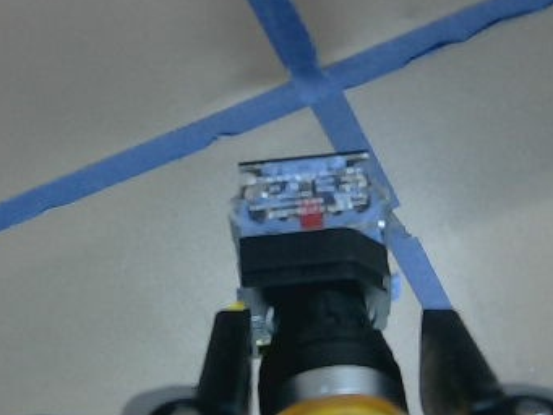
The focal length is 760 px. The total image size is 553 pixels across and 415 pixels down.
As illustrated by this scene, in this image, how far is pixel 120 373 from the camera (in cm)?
29.1

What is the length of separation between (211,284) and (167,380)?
0.059 m

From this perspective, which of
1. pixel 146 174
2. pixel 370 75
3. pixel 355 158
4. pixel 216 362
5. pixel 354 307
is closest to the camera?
pixel 216 362

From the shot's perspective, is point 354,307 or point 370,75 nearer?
point 354,307

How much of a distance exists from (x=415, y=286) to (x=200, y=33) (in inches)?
4.82

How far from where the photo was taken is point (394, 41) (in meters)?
0.196

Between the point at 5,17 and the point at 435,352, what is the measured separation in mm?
129

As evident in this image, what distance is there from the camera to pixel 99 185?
22.5cm

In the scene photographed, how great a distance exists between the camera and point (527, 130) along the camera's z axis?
219 mm

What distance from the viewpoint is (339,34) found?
0.193m

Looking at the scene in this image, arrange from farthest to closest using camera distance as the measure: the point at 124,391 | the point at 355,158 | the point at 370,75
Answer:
the point at 124,391 > the point at 370,75 > the point at 355,158

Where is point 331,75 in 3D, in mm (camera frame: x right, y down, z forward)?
(15, -36, 202)

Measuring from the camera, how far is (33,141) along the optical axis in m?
0.213

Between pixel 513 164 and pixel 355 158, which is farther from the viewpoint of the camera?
pixel 513 164

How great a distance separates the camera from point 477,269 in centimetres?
26.0

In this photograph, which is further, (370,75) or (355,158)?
(370,75)

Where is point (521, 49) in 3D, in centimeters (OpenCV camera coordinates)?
(6.5, -4.2, 19.9)

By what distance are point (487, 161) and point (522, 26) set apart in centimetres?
4.6

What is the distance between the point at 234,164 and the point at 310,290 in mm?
74

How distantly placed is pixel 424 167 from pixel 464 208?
0.076ft

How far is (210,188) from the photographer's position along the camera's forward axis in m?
0.228

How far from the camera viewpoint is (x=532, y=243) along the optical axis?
252mm

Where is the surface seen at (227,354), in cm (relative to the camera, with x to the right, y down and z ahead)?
(-0.9, 2.6, 13.6)
